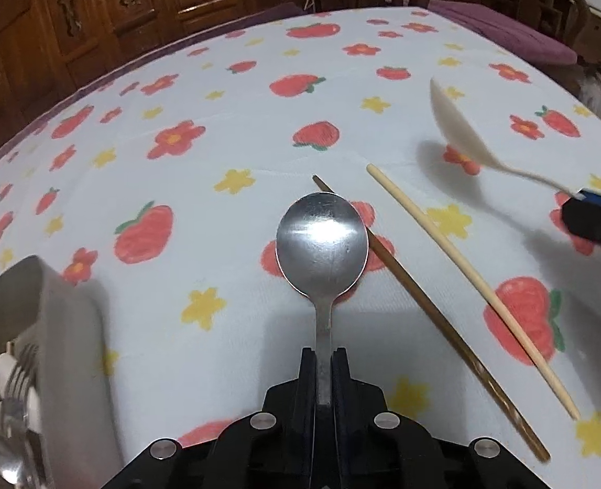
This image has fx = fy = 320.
Measured from the camera, the farther of point <515, 181> and point <394, 459> is point <515, 181>.
The camera sees point <534, 389> at a depth of 11.2 centimetres.
The camera sees point <191, 238> at a depth of 19.4 centimetres.
